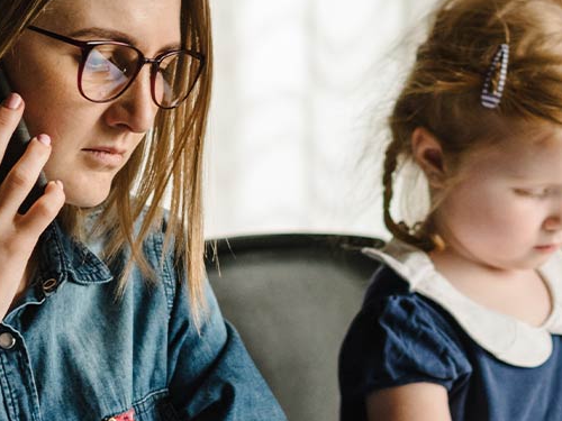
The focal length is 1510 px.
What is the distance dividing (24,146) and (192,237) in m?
0.19

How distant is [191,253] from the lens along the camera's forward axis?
3.76 feet

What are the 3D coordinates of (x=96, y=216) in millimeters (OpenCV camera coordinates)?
(-138, 4, 1149)

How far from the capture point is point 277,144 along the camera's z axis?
2.34m

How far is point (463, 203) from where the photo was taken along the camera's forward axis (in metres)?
1.23

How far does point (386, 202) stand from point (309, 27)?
97cm

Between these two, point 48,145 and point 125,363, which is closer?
point 48,145

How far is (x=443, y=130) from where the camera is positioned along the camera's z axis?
1.25 meters

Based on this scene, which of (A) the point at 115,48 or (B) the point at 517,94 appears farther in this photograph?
(B) the point at 517,94

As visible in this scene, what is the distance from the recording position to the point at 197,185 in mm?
1108

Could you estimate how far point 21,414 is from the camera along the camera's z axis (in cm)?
108

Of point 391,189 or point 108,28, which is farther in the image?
point 391,189

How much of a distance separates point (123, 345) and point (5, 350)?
99mm

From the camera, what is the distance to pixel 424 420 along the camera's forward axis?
1.19m

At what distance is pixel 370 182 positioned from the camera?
142cm

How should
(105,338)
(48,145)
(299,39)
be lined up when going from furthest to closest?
(299,39) → (105,338) → (48,145)

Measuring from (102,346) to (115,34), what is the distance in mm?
255

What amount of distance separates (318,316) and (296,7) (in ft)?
3.13

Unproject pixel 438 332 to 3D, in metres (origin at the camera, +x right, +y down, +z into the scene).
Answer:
(0.13, 0.10, 1.23)

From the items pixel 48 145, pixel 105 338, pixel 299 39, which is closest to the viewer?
pixel 48 145

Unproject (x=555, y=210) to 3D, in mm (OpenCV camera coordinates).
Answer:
(223, 0, 1216)

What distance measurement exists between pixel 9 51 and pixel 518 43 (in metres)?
0.45

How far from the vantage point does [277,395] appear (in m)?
1.36
